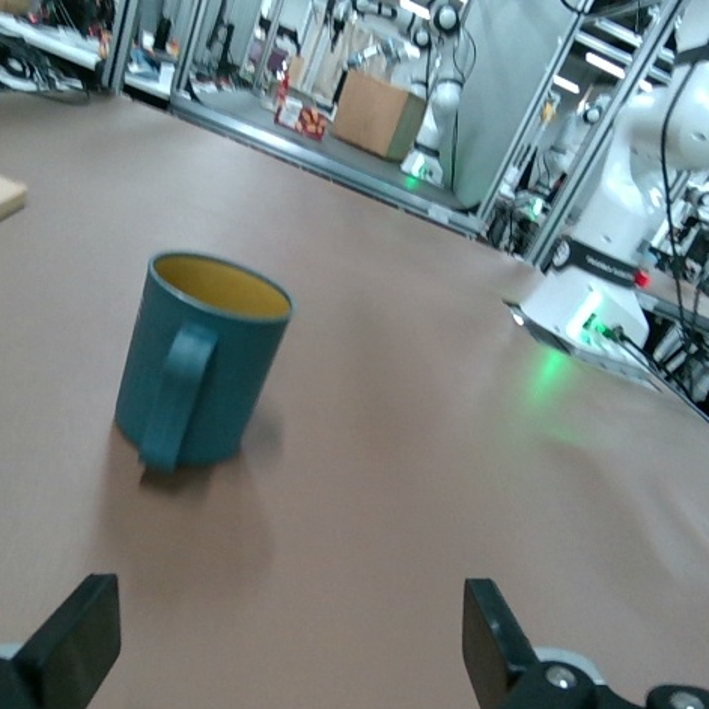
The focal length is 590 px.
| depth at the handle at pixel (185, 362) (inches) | 10.8 |
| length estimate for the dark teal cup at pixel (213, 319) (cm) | 12.1 |
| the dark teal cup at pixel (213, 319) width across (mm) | 72 |
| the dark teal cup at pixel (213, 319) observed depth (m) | 0.280 |
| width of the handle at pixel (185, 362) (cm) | 1.9 |
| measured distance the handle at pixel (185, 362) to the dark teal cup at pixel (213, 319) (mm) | 24 |
